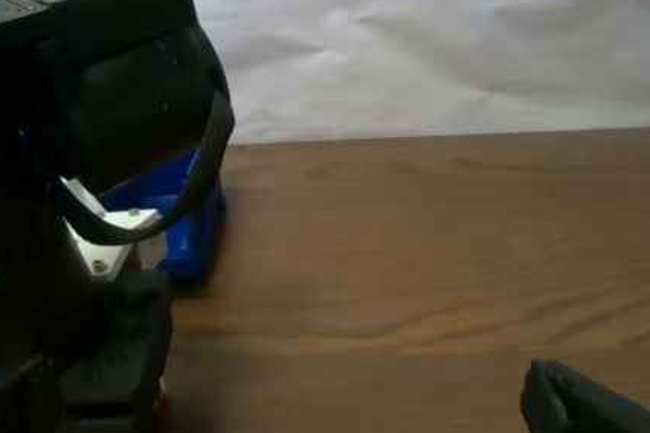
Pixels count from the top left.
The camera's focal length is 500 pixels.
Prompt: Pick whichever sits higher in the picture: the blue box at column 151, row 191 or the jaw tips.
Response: the blue box at column 151, row 191

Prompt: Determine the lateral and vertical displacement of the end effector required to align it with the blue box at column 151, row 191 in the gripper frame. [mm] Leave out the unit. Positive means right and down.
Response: [-151, 146]

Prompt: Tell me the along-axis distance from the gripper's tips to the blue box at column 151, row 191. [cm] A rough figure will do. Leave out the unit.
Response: 37

